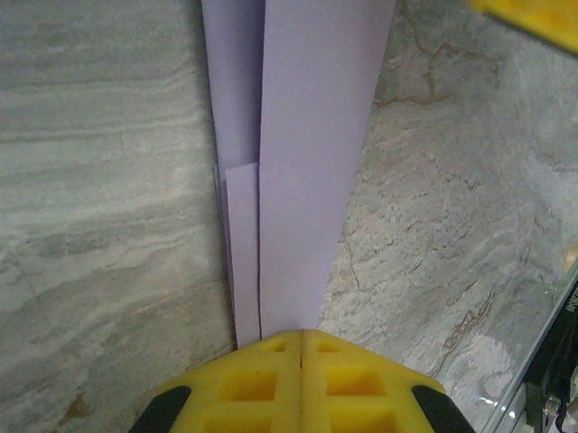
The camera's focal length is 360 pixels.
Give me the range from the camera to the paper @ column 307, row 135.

3.4in.

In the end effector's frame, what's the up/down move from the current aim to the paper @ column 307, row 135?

2.1in up.

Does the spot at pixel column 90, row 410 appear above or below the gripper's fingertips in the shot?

Below.

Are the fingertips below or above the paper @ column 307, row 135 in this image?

Below.

